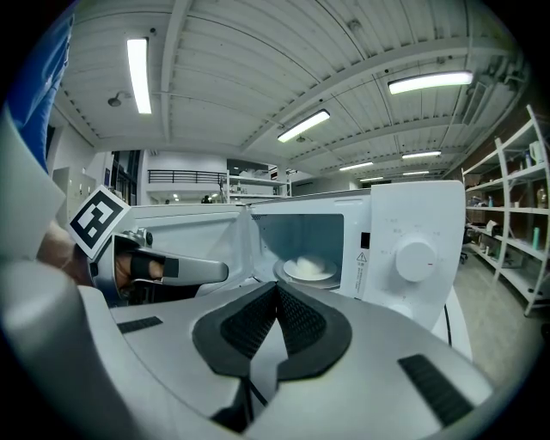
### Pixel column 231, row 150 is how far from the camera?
3208 millimeters.

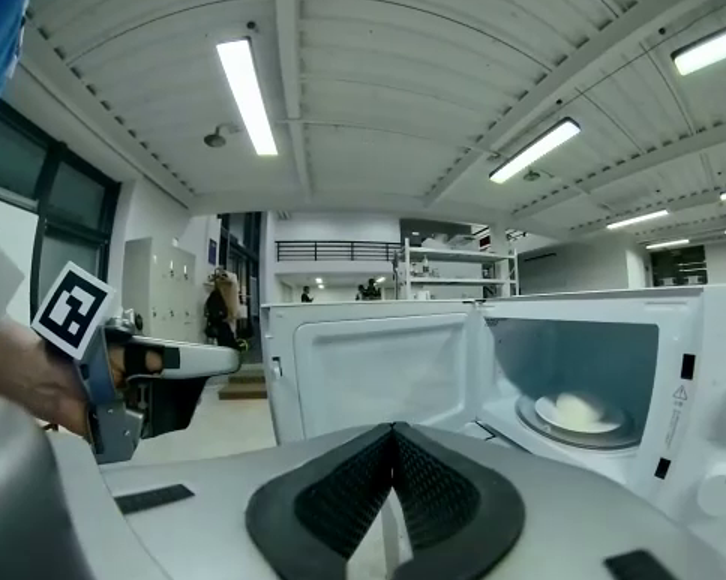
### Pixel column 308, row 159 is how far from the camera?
2695 millimeters.

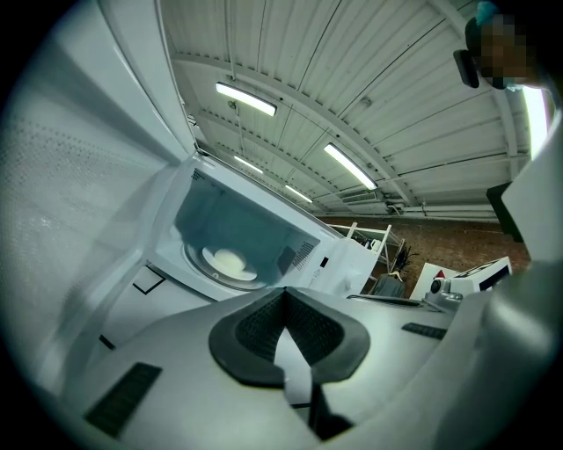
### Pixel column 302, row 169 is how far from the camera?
3439 millimeters.

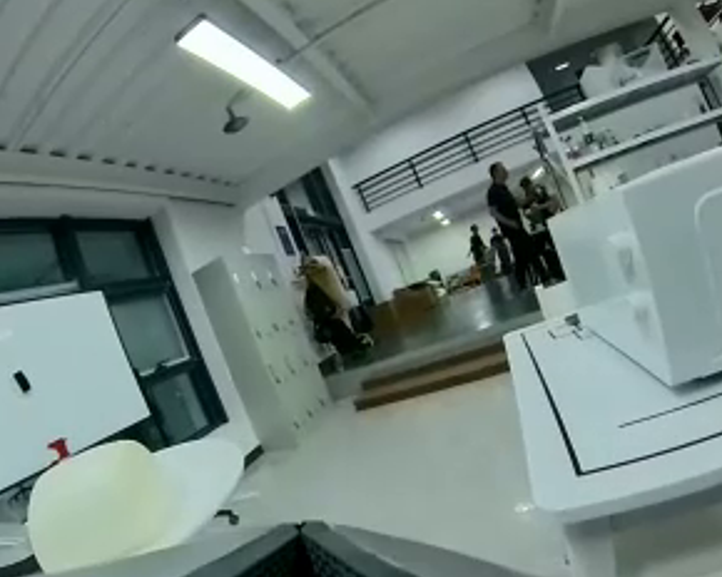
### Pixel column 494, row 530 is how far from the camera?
1251 millimeters.

